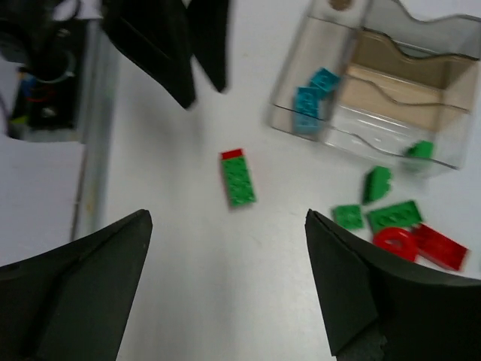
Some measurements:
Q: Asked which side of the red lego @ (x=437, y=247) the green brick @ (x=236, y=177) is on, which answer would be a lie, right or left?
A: right
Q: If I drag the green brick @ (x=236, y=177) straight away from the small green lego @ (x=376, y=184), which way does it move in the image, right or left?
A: left
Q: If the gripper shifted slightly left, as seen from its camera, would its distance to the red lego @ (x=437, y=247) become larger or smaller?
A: larger
